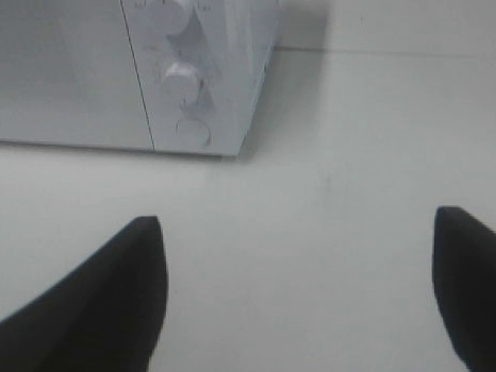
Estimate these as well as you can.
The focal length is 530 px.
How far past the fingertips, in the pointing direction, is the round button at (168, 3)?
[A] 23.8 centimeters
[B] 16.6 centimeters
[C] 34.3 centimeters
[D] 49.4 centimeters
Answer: C
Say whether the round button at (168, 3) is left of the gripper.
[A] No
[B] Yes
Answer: B
